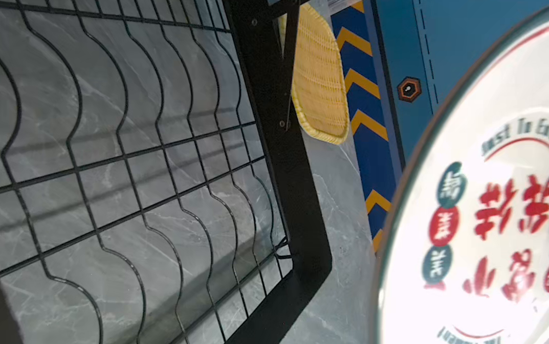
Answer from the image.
Has pixel (x=484, y=178) got more than 30 centimetres of space between it and the camera? No.
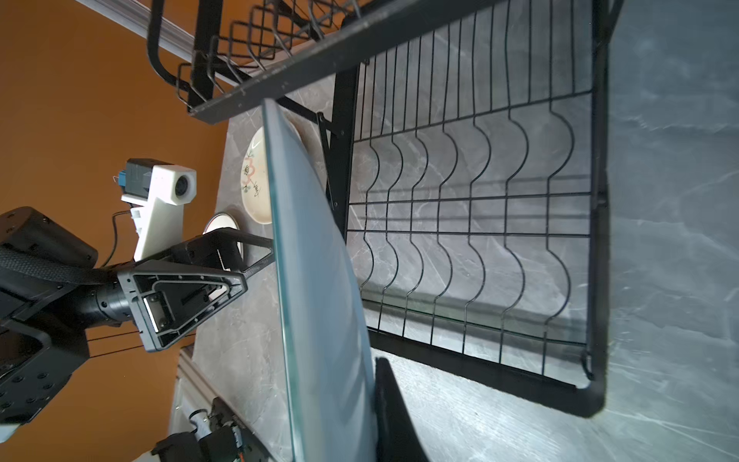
Has pixel (x=633, y=204) got more than 50 centimetres of space between it and the camera? No.
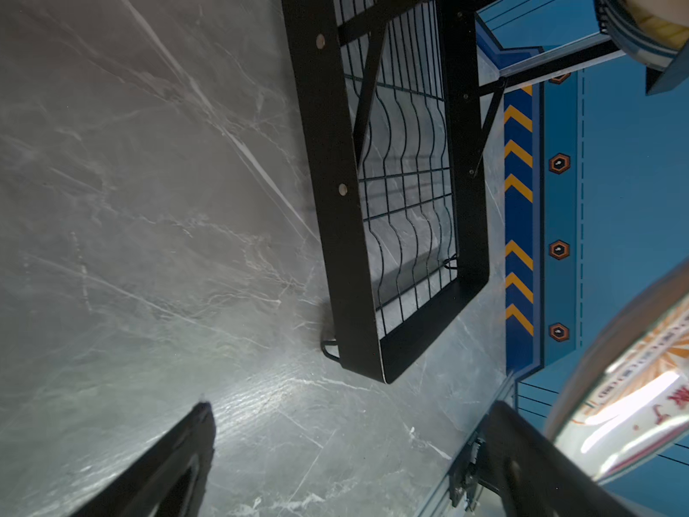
Has pixel (x=542, y=247) got more than 40 centimetres of space between it and the camera? Yes.
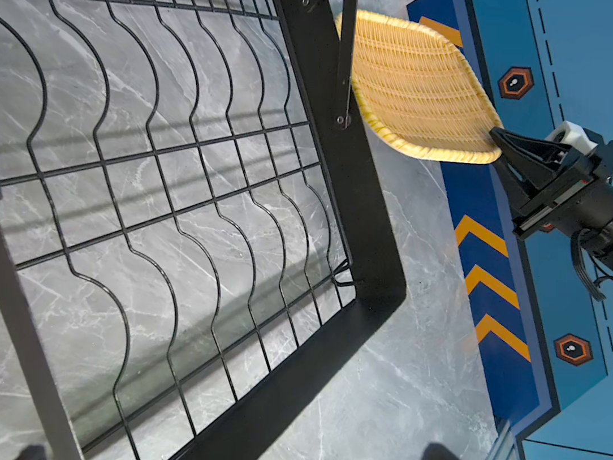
Has pixel (x=60, y=359) got more than 30 centimetres of space between it and the camera? No.
